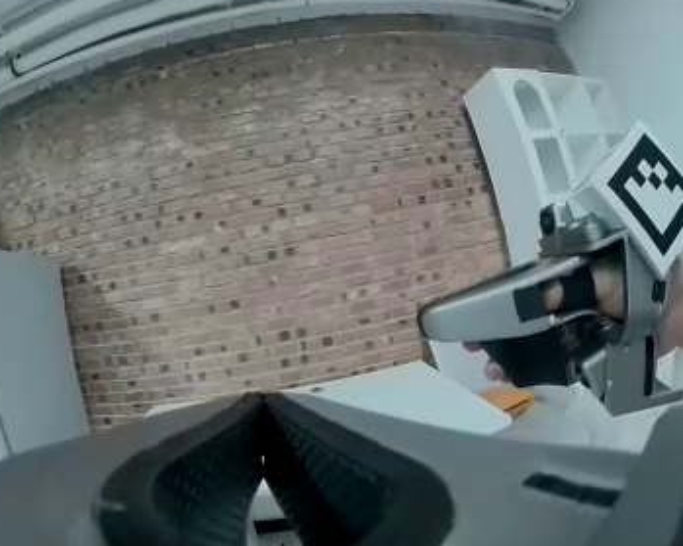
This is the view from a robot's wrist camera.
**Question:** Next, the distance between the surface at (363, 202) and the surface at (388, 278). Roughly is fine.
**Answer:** 0.4 m

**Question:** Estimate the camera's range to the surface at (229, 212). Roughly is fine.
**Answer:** 1.2 m

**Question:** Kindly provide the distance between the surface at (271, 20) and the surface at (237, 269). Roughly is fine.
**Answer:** 1.3 m

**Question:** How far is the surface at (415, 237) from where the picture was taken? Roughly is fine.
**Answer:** 1.4 m

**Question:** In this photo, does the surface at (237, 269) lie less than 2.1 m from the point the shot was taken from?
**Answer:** yes

